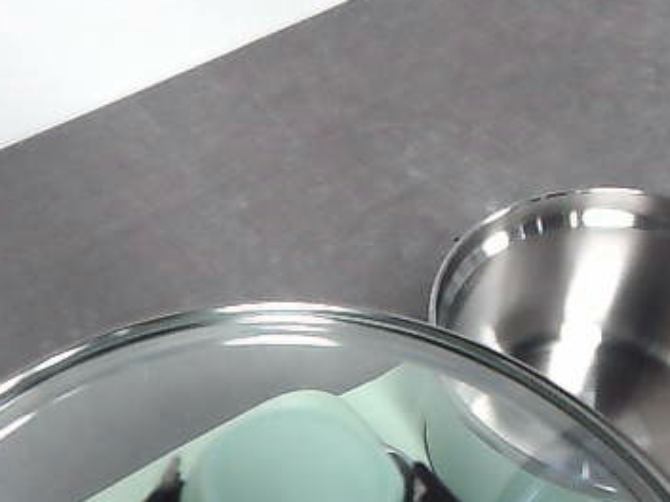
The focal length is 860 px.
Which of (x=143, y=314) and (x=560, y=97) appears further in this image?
(x=560, y=97)

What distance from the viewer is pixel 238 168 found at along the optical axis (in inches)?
25.21

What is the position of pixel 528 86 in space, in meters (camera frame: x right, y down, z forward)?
(0.150, -0.128, 0.690)

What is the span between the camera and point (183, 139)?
0.67 meters

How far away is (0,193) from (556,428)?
55.2 cm

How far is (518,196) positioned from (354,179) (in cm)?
11.5

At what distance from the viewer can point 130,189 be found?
63.1 cm

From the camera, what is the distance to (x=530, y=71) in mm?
704

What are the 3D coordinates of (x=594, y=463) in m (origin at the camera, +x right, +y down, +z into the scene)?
(0.050, 0.041, 0.170)

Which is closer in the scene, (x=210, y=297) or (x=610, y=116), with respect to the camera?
(x=210, y=297)

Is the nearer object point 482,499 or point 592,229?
point 482,499

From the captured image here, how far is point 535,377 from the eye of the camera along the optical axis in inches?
7.01

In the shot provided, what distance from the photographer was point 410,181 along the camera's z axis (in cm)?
62.3

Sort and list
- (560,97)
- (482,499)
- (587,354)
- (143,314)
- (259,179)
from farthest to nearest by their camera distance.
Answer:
(560,97) > (259,179) > (143,314) > (587,354) > (482,499)

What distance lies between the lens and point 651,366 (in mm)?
415

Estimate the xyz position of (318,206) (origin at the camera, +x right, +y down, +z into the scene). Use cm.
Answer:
(-1.1, -3.1, 61.0)

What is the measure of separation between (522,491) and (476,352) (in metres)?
0.10

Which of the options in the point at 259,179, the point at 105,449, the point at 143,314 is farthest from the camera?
the point at 259,179

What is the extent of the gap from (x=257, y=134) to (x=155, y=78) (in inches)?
4.41

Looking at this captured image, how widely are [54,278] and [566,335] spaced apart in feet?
1.11

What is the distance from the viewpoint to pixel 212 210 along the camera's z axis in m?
0.61

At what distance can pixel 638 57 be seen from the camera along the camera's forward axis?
70.8cm

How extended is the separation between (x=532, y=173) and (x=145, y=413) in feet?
1.61
